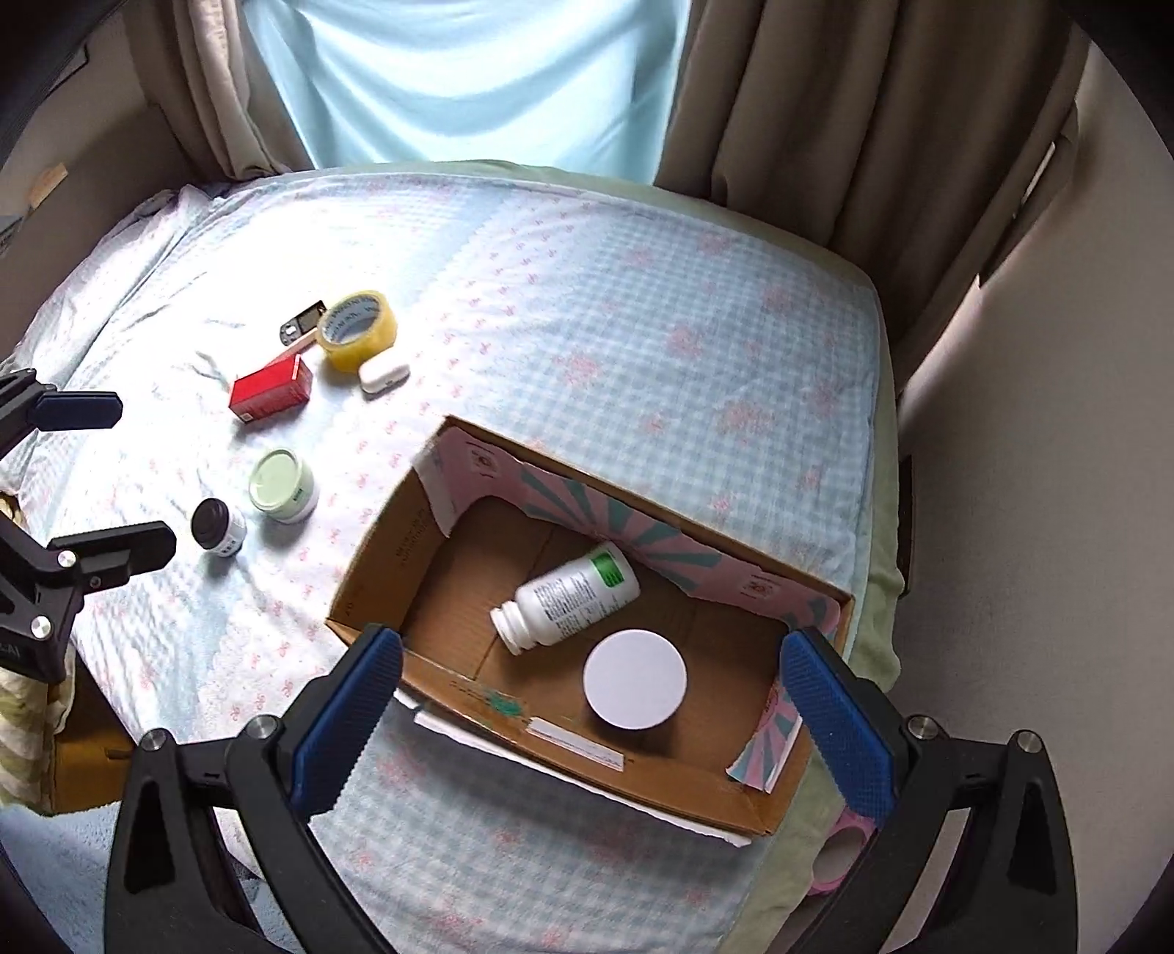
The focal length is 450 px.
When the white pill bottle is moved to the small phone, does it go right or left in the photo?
left
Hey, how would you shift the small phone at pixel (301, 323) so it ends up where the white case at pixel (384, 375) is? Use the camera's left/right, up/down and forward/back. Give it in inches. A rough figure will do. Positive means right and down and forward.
6, 4, -1
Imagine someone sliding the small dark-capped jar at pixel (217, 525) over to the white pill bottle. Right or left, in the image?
right
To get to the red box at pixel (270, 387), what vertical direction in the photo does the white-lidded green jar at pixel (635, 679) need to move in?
up
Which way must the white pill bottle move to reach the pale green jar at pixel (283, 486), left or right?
left
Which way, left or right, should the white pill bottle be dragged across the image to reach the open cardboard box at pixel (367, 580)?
left
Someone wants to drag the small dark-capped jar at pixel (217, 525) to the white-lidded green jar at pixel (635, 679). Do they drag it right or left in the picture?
right
